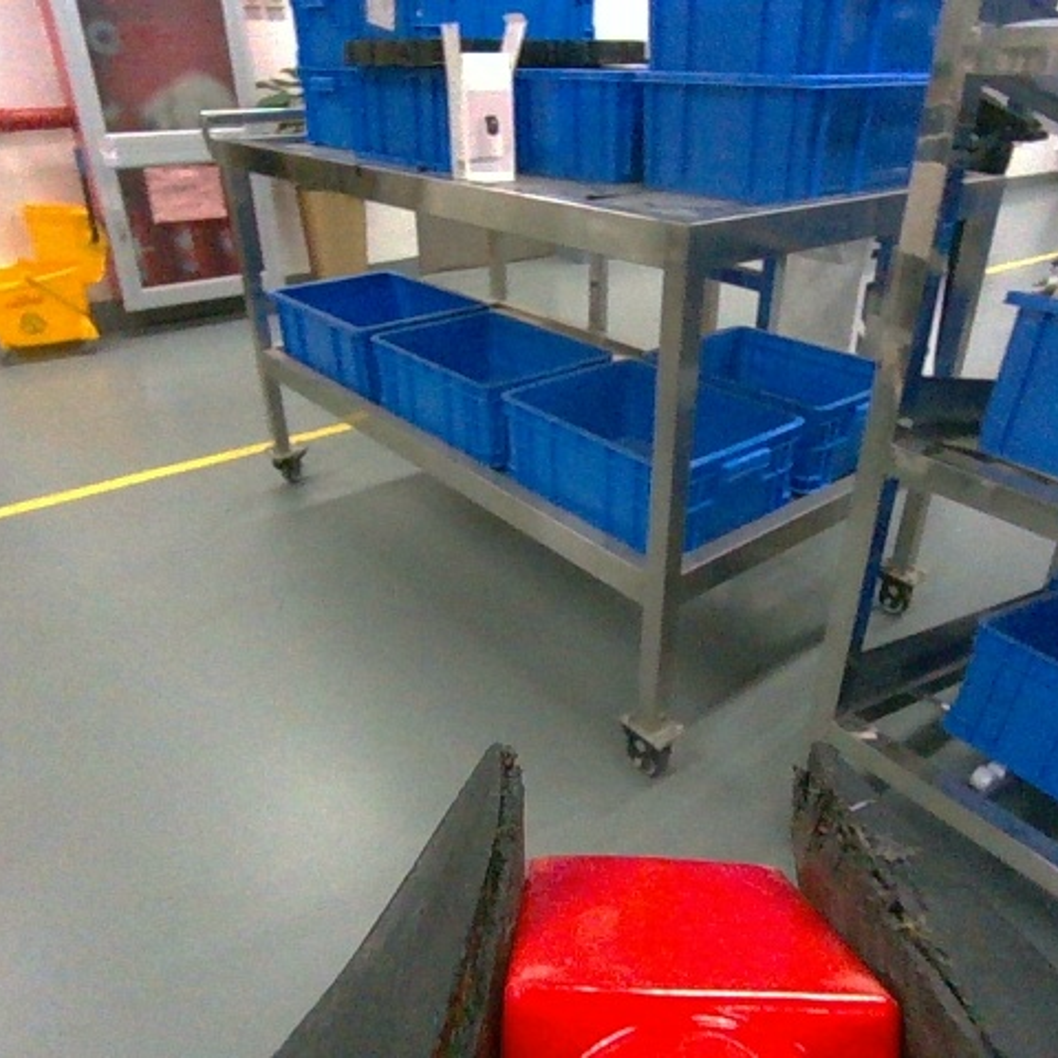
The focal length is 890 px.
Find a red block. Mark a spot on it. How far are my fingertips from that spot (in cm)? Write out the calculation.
Where the fingertips would meet: pixel (646, 751), depth ≈ 10.1 cm
Red block: pixel (646, 957), depth ≈ 7.7 cm
Ahead = object depth - fingertip depth = 7.7 - 10.1 = -2.4 cm
Right of the fingertips ≈ -0.2 cm
Down from the fingertips ≈ 1.2 cm
Total distance = √(ahead² + right² + down²) = √((-2.4)² + (-0.2)² + 1.2²) = 2.7 cm
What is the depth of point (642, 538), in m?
1.391
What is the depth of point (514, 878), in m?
0.081
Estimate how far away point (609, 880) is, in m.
0.088
